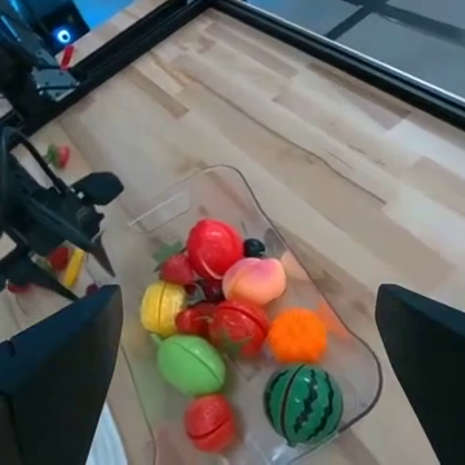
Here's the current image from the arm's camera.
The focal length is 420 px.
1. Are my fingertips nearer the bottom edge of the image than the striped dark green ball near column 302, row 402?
No.
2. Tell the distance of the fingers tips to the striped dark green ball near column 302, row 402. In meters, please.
0.24 meters from the fingertips.
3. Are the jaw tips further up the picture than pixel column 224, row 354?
Yes.
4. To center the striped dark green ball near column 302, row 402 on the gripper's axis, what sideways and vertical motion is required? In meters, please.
Go 0.05 meters right and 0.17 meters down.
